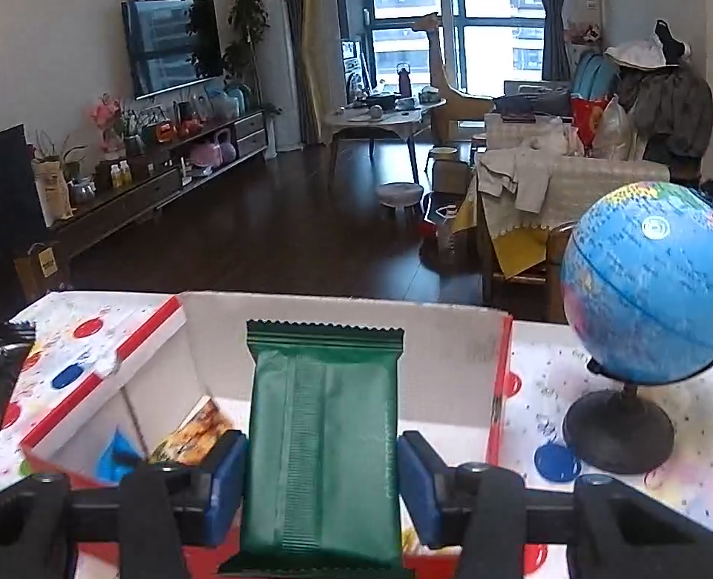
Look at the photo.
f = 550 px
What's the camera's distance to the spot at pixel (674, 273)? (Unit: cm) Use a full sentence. The spot at pixel (674, 273) appears at a camera distance of 29.2 cm.
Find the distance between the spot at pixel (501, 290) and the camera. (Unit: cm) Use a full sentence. From the viewpoint of this photo, the spot at pixel (501, 290) is 217.3 cm away.
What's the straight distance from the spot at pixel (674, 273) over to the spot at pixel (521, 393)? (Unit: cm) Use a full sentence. In the real scene, the spot at pixel (674, 273) and the spot at pixel (521, 393) are separated by 21.5 cm, point to point.
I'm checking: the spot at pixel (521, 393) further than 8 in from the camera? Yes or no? Yes
